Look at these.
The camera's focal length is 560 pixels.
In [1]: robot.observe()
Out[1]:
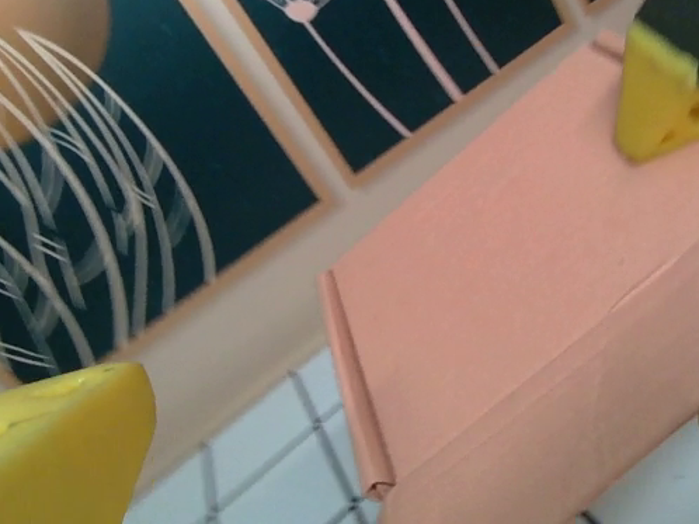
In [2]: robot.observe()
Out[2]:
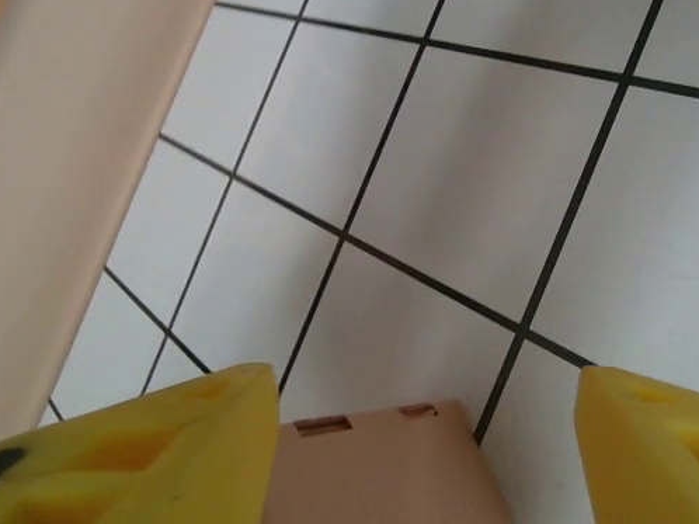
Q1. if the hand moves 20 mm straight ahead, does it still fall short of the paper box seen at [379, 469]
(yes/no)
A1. yes

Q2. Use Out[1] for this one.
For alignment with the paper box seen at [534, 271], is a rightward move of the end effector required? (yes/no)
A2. yes

